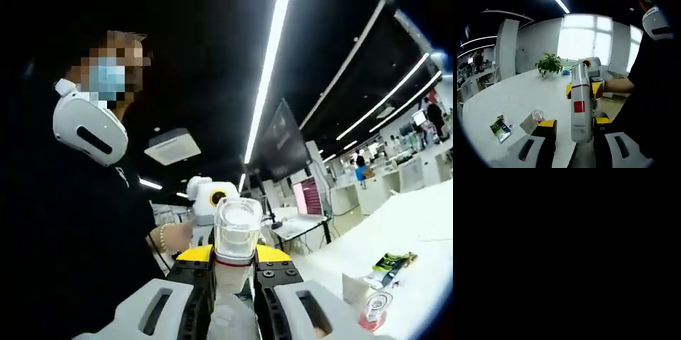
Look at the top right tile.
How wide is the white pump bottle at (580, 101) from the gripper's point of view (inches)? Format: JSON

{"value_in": 1.1}

